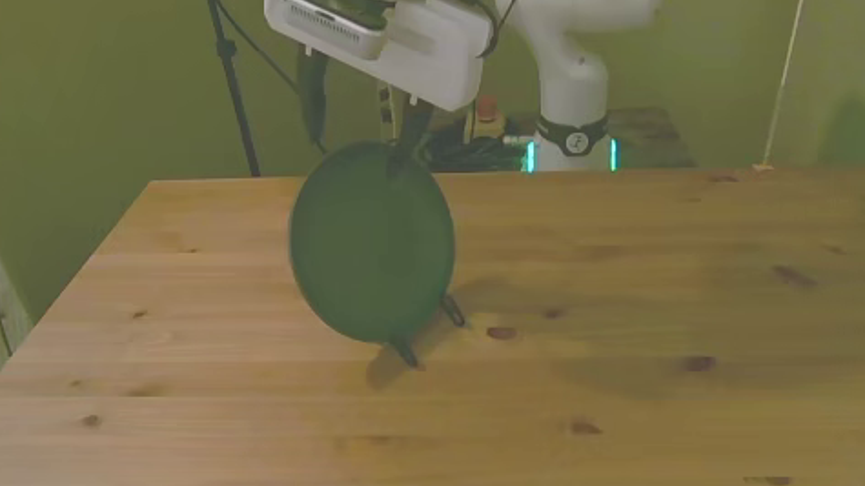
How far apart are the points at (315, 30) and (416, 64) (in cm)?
9.8
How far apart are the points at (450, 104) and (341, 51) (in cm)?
10.7
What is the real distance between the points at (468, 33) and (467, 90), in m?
0.047
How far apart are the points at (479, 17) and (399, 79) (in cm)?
8.7
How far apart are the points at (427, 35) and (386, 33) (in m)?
0.036
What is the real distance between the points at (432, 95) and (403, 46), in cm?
4.5
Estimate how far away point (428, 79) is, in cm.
56.7
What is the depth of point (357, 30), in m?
0.576
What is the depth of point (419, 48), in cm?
55.8
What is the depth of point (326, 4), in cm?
57.9
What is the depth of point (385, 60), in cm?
57.8
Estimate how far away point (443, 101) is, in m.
0.570
